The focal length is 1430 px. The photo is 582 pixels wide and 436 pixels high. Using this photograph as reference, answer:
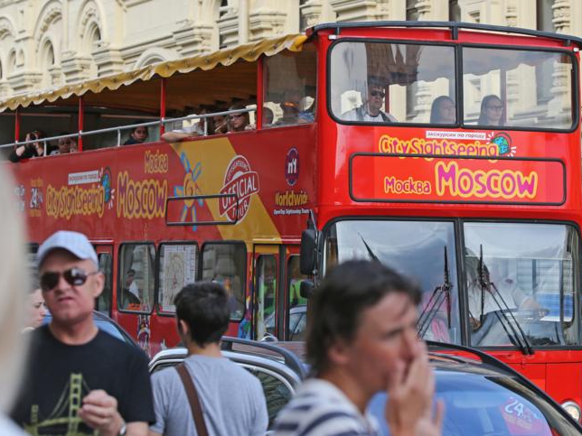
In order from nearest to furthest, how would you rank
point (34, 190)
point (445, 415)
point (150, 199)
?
point (445, 415) → point (150, 199) → point (34, 190)

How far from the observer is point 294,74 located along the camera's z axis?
13.5 m

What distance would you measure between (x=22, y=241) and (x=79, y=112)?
1733 centimetres

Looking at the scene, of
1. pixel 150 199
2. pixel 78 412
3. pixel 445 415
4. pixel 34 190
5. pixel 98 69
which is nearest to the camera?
pixel 78 412

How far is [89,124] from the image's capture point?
19218 mm

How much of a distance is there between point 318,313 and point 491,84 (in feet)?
34.4

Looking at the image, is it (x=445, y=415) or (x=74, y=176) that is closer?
(x=445, y=415)

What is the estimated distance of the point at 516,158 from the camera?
13.2 metres

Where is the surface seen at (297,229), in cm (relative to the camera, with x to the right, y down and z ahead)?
(6, 11, 1295)

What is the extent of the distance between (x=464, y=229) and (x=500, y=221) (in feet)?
1.36

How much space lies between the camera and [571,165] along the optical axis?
44.0 ft

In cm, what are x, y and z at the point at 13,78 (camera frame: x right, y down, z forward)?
(-859, -433, 4419)

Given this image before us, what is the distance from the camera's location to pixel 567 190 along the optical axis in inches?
522

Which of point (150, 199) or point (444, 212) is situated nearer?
point (444, 212)

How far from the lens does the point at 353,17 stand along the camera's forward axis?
29285 millimetres

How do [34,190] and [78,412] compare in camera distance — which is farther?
[34,190]

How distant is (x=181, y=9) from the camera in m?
35.3

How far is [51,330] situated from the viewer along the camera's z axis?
4.63 metres

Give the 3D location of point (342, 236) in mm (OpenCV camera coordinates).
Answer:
(444, 157, 12402)

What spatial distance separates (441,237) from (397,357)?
9.78 meters

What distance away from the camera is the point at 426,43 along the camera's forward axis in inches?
521

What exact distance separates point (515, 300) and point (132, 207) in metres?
5.67

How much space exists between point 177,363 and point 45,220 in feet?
38.3
